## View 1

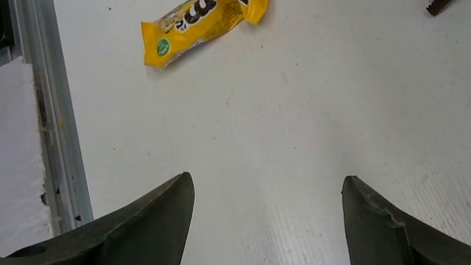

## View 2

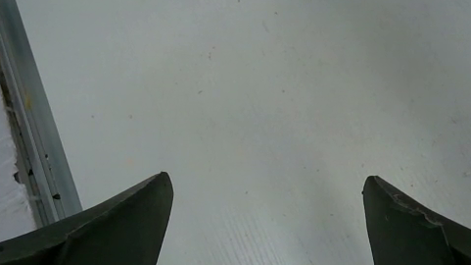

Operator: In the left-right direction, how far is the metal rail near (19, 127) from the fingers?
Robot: My estimate is 0.245 m to the left.
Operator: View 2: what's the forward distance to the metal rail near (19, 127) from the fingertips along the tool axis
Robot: Around 0.155 m forward.
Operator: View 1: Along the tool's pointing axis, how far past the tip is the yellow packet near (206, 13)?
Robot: The yellow packet near (206, 13): 0.205 m.
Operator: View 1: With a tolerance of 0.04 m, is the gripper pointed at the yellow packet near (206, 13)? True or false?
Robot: false
